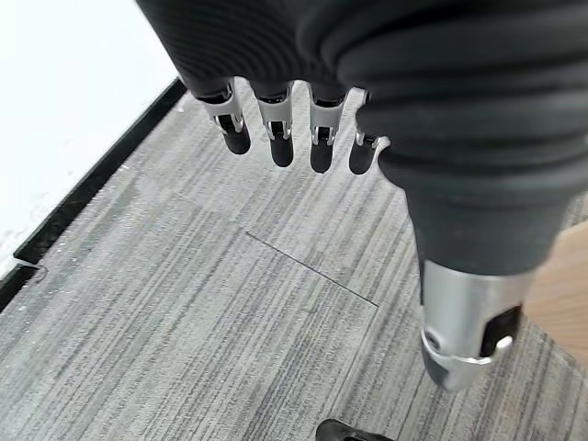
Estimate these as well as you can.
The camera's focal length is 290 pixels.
1. Say the depth of point 64,403. Answer in centimeters.
About 49.1 centimetres
2. Which one is closer to the lens, point 37,106 or point 229,95, in this image?
Point 229,95
3. how far is it point 249,351 to point 37,106
Answer in centimeters.
About 54.4 centimetres
4. Tell me the distance between point 383,395 and point 229,95. Answer in centimeters.
About 52.5 centimetres
